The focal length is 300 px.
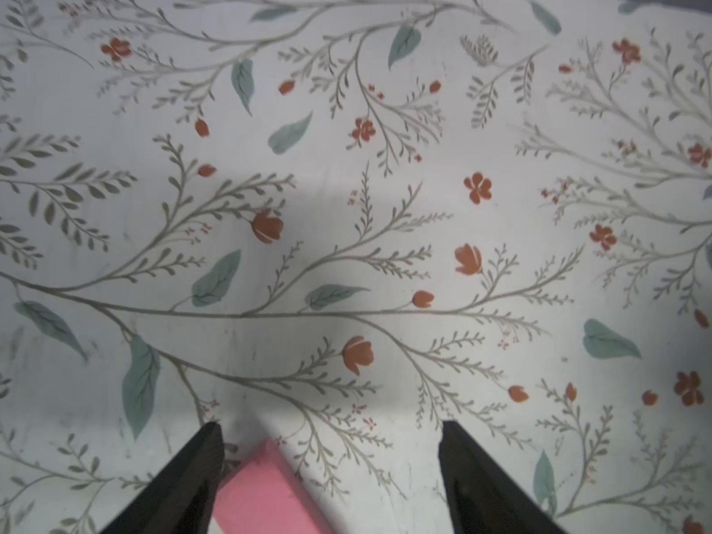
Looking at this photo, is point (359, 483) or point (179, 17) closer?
point (359, 483)

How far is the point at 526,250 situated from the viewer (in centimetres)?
17.0

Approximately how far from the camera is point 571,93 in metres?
0.20

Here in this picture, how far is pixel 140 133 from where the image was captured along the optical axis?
0.14 m

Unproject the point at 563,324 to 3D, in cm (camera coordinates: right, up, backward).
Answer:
(10.5, -2.8, -16.4)

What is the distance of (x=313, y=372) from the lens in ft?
0.45

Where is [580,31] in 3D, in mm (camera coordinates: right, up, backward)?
(145, 144, -210)

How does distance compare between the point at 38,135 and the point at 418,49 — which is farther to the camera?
the point at 418,49

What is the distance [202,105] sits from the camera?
0.15 meters

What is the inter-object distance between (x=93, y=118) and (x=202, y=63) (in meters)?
0.06

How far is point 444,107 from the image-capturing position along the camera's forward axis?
18.0 cm

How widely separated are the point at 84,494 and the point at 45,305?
7.7 centimetres

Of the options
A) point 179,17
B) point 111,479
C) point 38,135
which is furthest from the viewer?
point 179,17

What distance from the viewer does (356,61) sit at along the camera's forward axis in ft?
0.58

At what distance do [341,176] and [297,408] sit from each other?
0.362 ft

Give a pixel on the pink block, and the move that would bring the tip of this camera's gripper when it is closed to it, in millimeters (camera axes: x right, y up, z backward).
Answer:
(267, 499), offset (-25, -33, -16)

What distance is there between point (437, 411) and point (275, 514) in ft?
0.26

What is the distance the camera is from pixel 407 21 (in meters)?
0.19
